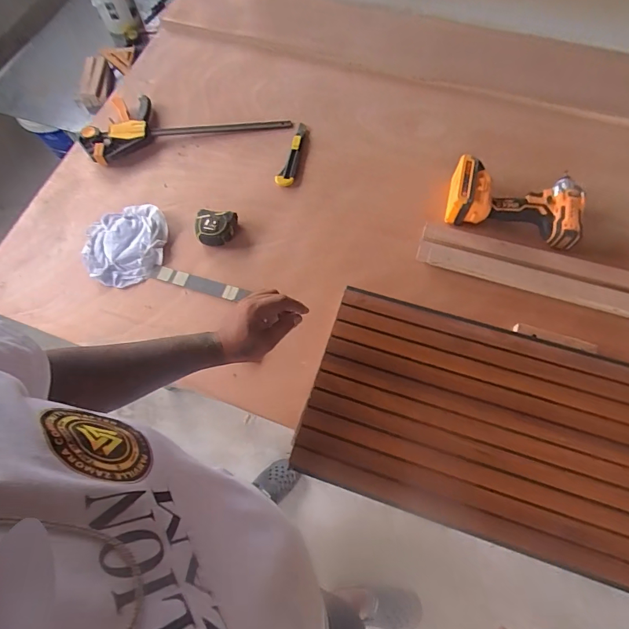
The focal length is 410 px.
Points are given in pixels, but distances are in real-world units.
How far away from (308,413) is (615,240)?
64.2cm

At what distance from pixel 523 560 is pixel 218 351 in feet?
4.28

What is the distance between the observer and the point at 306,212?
0.83 m

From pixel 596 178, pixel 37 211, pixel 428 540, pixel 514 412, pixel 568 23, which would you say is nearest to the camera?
pixel 514 412

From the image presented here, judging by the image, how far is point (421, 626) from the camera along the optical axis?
1.27m

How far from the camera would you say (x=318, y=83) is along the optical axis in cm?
97.2

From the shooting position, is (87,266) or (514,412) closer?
(514,412)

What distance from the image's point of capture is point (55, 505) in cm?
21.5

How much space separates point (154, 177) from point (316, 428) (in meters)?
0.66

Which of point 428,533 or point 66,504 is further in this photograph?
point 428,533

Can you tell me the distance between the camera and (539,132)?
0.82 meters

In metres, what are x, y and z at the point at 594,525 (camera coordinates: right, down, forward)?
(0.373, 0.280, 0.542)

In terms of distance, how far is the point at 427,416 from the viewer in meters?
0.61

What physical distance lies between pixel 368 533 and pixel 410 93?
1331 mm

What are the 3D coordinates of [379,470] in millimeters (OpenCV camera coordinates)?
(94, 226, 590)

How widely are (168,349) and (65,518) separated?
34.7 cm

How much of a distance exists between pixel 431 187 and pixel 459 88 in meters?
0.27

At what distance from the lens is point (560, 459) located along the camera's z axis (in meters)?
0.57

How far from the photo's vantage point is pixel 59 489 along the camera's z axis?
22.3 cm

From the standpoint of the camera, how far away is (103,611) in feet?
0.66

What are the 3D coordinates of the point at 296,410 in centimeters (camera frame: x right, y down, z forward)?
(-3.1, 16.5, 69.7)

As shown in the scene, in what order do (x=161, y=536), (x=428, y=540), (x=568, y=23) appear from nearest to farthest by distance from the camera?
1. (x=161, y=536)
2. (x=568, y=23)
3. (x=428, y=540)

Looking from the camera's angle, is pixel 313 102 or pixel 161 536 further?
pixel 313 102
